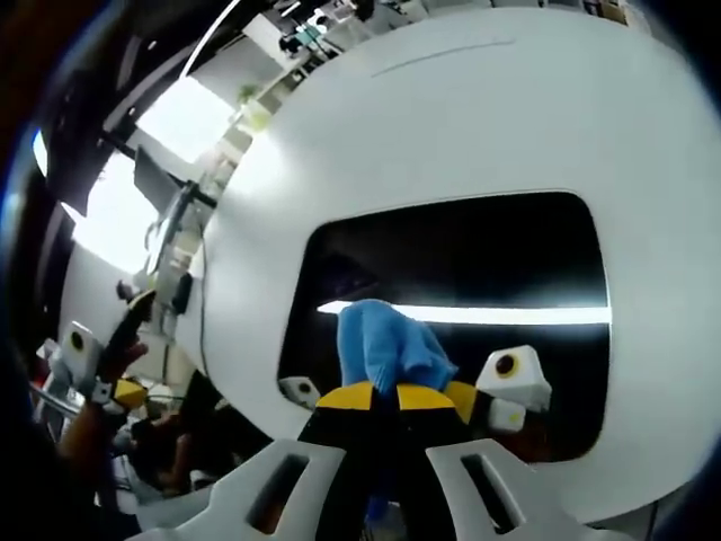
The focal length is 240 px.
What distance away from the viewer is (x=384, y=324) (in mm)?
114

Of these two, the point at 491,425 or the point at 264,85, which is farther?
the point at 264,85

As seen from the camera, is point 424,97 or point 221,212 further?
point 221,212

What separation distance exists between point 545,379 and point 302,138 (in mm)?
464

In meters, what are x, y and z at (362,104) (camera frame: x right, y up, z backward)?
(-0.018, 0.269, -0.301)

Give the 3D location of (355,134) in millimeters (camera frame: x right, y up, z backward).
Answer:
(-23, 182, -266)

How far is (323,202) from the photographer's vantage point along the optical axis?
23.9 centimetres

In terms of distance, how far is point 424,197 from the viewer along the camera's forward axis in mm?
171

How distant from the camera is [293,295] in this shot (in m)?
0.21

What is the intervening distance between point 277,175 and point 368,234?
268 mm

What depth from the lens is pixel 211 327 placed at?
0.978 feet

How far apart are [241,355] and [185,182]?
2.587ft

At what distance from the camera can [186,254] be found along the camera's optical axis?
2.66m

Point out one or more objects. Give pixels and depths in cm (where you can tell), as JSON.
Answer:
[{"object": "blue cleaning cloth", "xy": [386, 349], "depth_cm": 10.7}, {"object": "dark rectangular mirror", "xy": [452, 254]}]

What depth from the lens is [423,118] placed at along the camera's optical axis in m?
0.21

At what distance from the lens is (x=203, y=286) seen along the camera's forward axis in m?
0.38

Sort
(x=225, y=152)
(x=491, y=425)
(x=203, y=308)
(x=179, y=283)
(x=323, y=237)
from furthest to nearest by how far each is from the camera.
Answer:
(x=225, y=152)
(x=179, y=283)
(x=203, y=308)
(x=323, y=237)
(x=491, y=425)

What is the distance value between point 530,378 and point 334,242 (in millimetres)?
174
